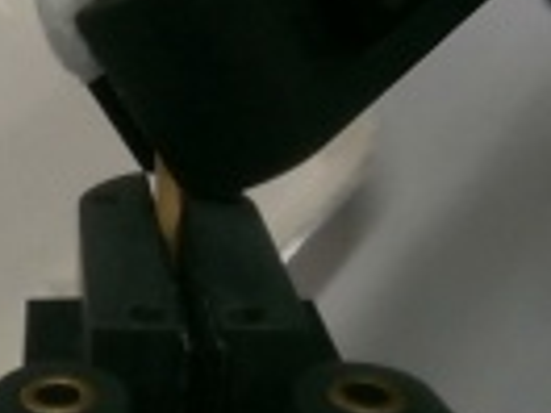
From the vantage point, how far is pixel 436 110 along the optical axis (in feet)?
0.797

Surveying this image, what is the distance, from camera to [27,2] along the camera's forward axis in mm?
250

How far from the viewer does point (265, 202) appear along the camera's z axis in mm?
210

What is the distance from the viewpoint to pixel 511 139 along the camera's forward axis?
0.239 meters

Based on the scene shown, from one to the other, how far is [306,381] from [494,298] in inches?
5.42

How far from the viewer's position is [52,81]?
0.755 feet

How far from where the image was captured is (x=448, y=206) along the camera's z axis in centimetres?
22.1

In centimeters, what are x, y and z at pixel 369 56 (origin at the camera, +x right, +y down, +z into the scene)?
(0.9, -1.6, 9.8)

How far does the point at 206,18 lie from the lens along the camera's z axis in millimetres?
94

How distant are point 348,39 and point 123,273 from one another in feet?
0.110

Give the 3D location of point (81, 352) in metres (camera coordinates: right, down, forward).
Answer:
(-0.018, 0.014, 0.084)

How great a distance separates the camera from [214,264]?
0.088 metres

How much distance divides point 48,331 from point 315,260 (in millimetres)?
123

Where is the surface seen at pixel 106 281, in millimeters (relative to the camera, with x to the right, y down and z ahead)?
(-16, 7, 84)

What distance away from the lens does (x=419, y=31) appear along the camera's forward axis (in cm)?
10.5
